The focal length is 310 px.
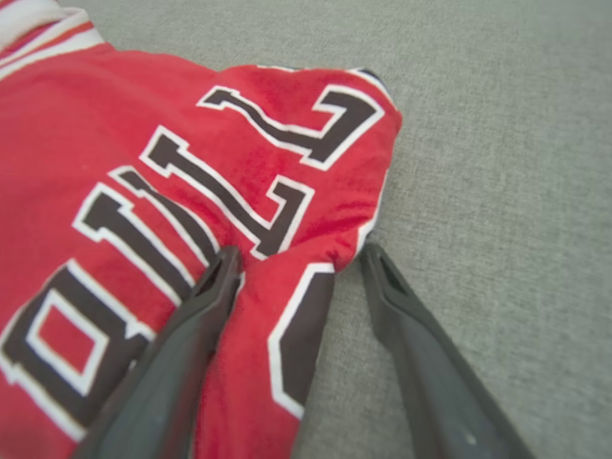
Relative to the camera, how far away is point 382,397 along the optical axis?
0.263 ft

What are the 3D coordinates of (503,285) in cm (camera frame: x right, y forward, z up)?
(5.7, 9.3, -1.6)

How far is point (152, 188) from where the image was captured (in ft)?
0.30

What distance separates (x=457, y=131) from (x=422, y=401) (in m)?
0.10

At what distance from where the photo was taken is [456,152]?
0.12 metres

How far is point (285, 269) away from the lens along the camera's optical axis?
8.8cm

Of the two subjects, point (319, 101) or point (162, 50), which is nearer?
point (319, 101)

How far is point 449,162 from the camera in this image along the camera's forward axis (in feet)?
0.39

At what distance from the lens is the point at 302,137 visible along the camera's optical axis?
0.10 metres

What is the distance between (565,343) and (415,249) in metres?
0.04

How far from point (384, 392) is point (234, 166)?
8.0 centimetres

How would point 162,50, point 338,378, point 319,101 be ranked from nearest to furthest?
point 338,378 → point 319,101 → point 162,50

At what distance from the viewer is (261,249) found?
0.10 meters

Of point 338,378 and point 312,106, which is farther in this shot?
point 312,106

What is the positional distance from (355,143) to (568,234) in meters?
0.07

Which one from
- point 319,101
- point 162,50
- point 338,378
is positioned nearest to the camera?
point 338,378

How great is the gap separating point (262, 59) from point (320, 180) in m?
0.10

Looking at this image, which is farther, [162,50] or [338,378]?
[162,50]

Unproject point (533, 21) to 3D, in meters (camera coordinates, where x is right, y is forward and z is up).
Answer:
(0.131, 0.179, 0.120)

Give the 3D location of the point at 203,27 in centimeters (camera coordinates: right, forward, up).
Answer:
(-6.3, 18.7, 12.5)

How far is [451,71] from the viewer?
148 millimetres

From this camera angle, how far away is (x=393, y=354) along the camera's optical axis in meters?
0.08

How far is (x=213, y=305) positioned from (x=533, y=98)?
6.04 inches
